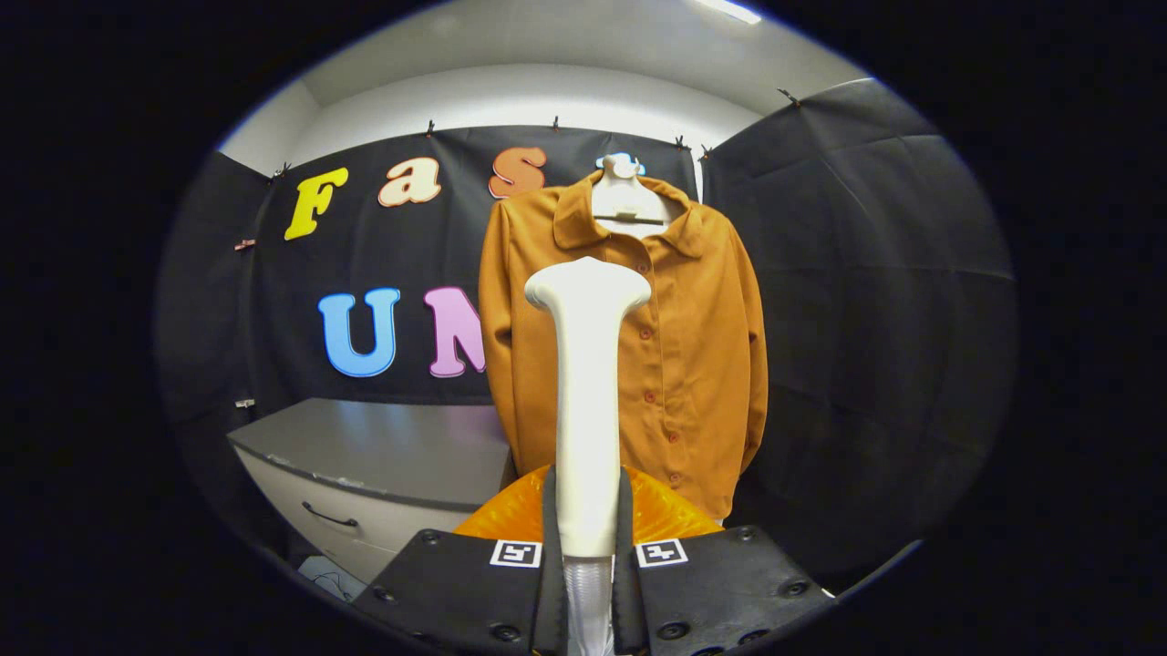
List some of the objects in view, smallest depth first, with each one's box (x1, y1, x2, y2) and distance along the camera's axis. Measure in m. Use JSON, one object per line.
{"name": "white mannequin", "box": [591, 153, 684, 239], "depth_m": 0.415}
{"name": "brown button-up shirt", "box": [479, 170, 768, 519], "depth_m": 0.423}
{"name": "blue letter U", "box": [318, 288, 400, 377], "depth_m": 0.710}
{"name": "beige letter A", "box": [378, 158, 441, 207], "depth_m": 0.778}
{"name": "pink letter N", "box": [424, 287, 486, 378], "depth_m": 0.866}
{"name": "orange letter S", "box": [488, 147, 547, 199], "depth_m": 0.897}

